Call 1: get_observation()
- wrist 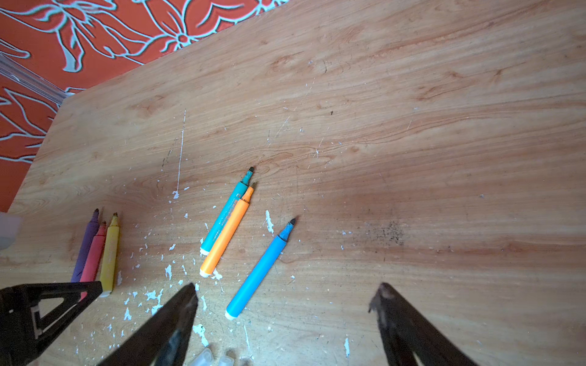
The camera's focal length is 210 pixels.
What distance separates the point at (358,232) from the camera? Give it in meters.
Around 0.218 meters
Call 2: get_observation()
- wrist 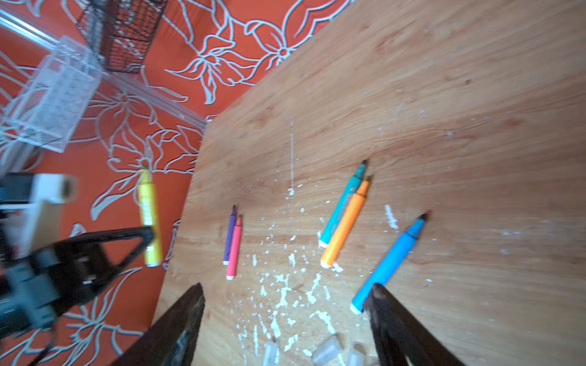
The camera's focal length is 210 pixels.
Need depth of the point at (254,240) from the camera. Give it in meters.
Around 0.405 meters
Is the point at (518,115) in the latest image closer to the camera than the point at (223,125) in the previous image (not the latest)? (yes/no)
Yes
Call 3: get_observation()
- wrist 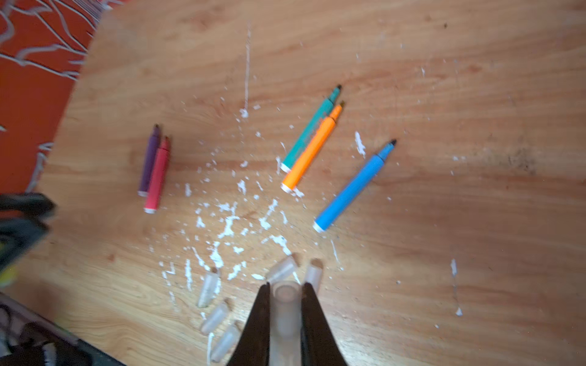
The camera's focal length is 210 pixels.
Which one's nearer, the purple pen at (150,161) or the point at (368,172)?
The point at (368,172)
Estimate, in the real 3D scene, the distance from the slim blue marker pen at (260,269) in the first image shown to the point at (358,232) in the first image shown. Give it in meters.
Around 0.113 meters
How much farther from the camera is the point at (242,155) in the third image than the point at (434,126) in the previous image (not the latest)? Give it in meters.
0.062 meters
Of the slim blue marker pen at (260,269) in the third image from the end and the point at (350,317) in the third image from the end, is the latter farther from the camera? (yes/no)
No
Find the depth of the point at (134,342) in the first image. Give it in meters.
Around 0.063 meters
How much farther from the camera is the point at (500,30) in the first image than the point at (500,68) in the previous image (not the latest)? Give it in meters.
0.034 meters
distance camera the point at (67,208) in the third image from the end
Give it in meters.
Around 0.427 meters
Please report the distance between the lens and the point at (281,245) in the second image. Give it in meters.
Around 0.348 meters
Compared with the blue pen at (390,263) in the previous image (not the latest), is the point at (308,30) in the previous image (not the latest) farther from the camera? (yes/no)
Yes
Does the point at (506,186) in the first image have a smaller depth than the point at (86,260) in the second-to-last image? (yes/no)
Yes
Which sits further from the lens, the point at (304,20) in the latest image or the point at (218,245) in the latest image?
The point at (304,20) in the latest image
